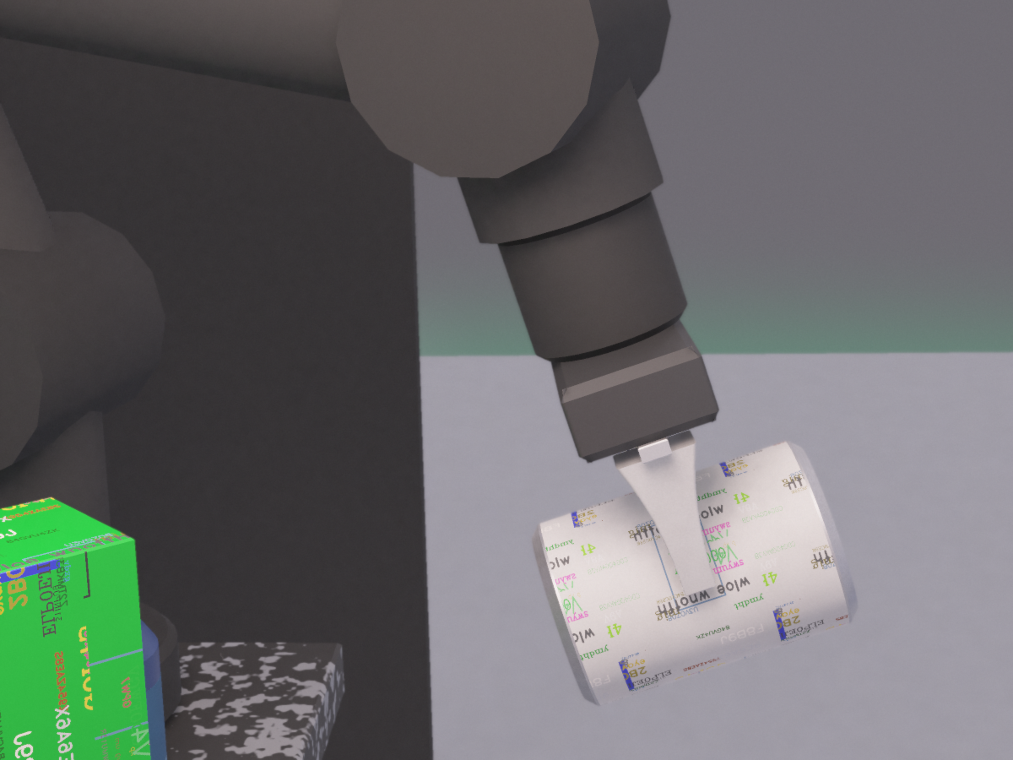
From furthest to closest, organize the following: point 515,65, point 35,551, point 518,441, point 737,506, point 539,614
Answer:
point 518,441 → point 539,614 → point 737,506 → point 515,65 → point 35,551

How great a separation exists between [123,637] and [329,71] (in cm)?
22.0

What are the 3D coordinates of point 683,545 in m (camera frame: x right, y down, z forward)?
(0.064, 0.060, 0.711)

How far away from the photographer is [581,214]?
27.52 inches

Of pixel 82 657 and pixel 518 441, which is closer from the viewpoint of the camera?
pixel 82 657

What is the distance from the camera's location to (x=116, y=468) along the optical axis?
49.00 inches

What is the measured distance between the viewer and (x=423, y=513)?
125.0 centimetres

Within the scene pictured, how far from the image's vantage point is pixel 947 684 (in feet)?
10.473

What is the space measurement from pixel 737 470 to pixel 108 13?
0.292 meters

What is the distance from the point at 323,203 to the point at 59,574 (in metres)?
0.601

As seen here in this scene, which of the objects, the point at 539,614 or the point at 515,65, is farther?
the point at 539,614

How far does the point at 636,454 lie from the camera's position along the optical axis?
70.6cm

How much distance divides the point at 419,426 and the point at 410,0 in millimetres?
580

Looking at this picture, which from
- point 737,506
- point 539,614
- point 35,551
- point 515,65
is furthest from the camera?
point 539,614

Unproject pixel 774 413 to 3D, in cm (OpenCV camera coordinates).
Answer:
(64.3, 8.0, 473.9)

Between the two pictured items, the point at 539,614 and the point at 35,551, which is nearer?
the point at 35,551

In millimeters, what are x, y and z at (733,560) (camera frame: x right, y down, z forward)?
(84, 66, 728)

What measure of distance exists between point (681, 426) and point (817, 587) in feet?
0.298

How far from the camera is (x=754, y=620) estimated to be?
734 mm

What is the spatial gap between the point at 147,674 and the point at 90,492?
0.135m

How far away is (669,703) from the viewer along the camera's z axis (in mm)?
3146

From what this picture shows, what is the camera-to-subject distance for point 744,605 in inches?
28.76

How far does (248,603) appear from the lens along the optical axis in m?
1.263
